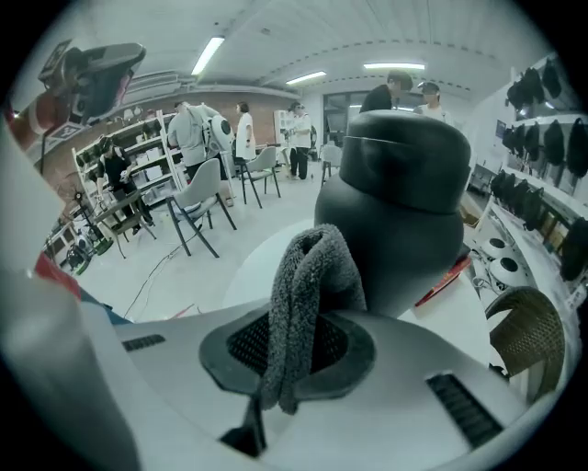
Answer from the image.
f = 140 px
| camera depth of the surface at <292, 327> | 65 mm |
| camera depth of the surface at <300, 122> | 2185 mm |
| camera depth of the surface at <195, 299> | 852 mm |
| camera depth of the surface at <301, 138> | 2346 mm |
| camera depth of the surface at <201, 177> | 840 mm |
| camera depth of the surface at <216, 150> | 1479 mm |
